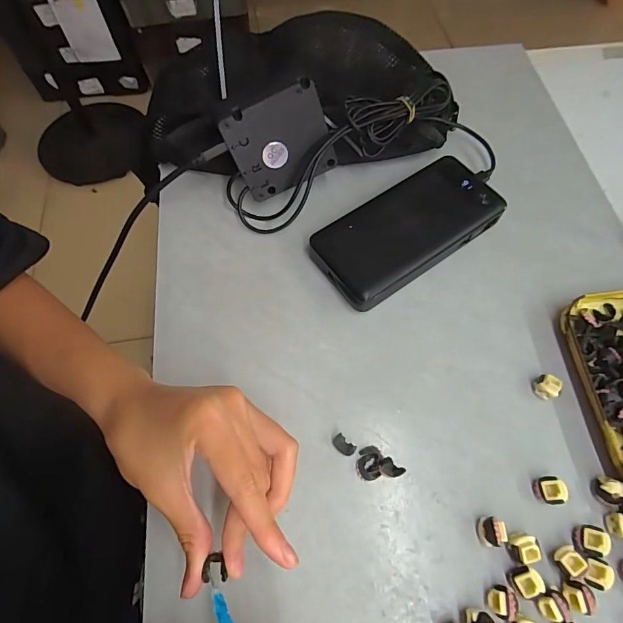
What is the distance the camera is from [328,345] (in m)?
0.31

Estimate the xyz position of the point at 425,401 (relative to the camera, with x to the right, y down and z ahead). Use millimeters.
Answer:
(81, 64, 287)

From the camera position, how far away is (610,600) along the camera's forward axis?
9.36 inches

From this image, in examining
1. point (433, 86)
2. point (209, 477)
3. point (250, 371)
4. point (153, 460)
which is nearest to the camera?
point (153, 460)

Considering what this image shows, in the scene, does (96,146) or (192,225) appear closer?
(192,225)

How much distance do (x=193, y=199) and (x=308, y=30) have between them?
0.21 m

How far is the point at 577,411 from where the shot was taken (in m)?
0.28

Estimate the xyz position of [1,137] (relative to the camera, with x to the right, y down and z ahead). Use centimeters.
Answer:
(-104.9, -58.9, 136.7)

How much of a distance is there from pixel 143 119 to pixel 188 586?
157.9cm

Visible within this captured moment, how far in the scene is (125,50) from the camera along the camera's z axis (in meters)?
1.39

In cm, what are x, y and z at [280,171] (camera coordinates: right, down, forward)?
(-2.5, -11.4, 33.0)

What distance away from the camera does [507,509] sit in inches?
10.19

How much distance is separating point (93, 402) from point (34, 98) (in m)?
1.67

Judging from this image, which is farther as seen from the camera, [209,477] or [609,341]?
[609,341]

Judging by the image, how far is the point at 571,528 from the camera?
0.829ft

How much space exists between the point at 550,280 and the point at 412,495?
0.688 ft

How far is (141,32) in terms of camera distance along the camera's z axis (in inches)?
53.60

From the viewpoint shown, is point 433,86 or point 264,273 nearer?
point 264,273

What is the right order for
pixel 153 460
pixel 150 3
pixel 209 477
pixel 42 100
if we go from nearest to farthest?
pixel 153 460, pixel 209 477, pixel 150 3, pixel 42 100

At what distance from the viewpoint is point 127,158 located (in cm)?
140.0

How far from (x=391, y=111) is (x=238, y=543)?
34.0cm

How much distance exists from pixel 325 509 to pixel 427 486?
6.9 cm

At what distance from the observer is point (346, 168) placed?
38.0 cm
